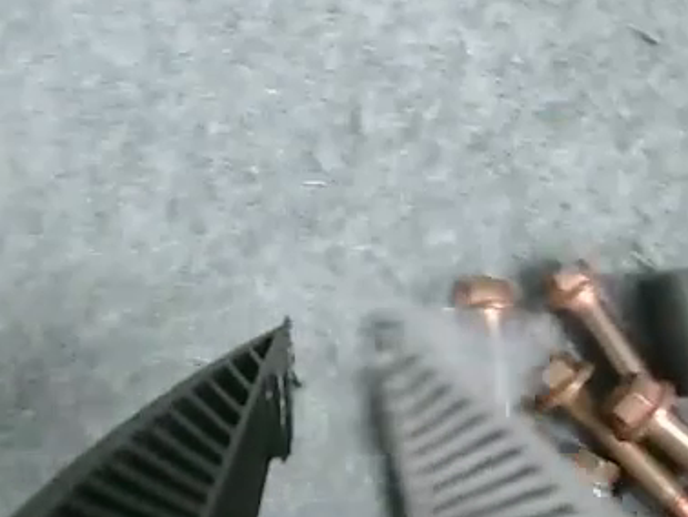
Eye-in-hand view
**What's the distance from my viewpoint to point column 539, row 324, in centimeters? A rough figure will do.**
24cm.

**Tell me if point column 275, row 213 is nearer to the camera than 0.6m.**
Yes.

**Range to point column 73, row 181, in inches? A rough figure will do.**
11in.

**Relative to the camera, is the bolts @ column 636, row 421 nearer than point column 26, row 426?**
Yes.

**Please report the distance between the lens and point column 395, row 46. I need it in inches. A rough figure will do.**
11in.

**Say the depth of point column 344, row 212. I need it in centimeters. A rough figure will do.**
26cm.

